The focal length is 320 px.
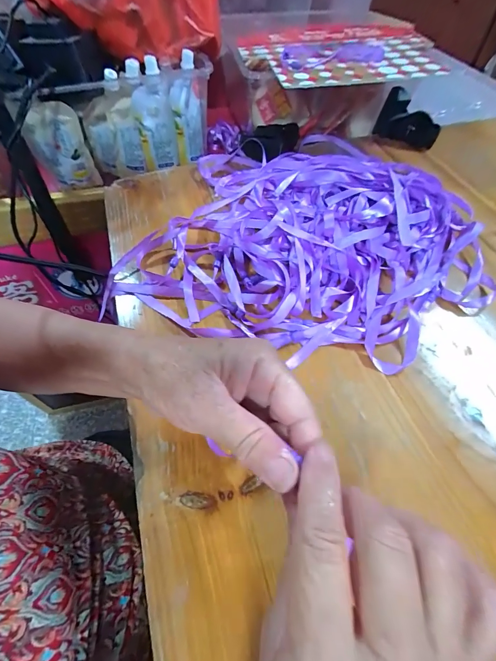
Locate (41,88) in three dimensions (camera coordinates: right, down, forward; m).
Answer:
(-0.259, -0.302, 0.414)

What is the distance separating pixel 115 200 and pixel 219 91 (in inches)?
16.04

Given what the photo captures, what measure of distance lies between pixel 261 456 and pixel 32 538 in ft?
0.651

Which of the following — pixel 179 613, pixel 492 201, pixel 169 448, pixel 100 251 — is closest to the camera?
pixel 179 613

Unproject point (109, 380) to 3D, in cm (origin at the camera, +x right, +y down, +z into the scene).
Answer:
(-9.2, 3.4, 21.2)

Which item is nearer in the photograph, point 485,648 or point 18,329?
point 485,648

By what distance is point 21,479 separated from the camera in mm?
241

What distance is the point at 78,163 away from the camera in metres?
0.499

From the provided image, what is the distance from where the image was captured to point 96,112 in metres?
0.462

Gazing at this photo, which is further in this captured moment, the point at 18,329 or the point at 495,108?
the point at 495,108

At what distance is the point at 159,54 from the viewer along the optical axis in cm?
47.2

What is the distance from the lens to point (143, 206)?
16.77 inches

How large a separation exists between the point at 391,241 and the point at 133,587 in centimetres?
41.8

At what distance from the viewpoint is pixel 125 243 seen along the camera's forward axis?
40.0 cm

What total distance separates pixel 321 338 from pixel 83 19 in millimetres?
560

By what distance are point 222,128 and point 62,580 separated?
27.18 inches

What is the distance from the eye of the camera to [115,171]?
55.7 cm

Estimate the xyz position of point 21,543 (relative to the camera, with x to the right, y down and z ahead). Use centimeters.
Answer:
(-15.4, 14.6, 21.4)

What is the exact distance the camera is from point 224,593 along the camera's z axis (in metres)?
0.198

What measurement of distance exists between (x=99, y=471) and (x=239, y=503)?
0.689 feet

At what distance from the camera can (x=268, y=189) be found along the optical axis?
1.360 ft

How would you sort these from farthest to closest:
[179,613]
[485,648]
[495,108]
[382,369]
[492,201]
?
[495,108]
[492,201]
[382,369]
[179,613]
[485,648]

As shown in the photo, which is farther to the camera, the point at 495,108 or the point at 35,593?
the point at 495,108
